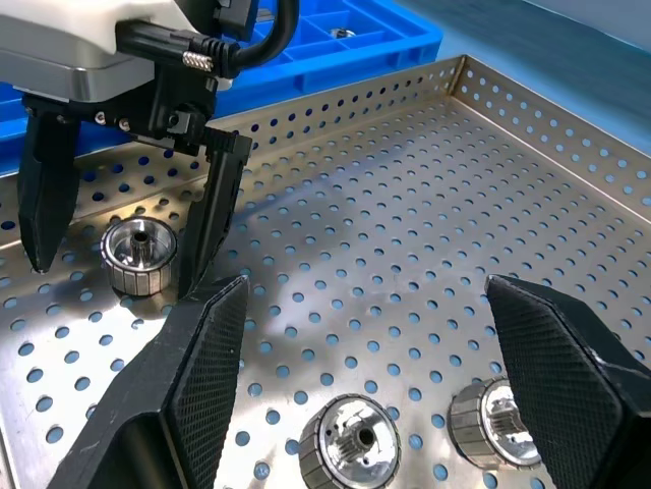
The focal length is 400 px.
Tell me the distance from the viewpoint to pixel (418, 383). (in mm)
191 millimetres
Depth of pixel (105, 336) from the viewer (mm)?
186 millimetres
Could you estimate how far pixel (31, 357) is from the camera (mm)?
175 millimetres
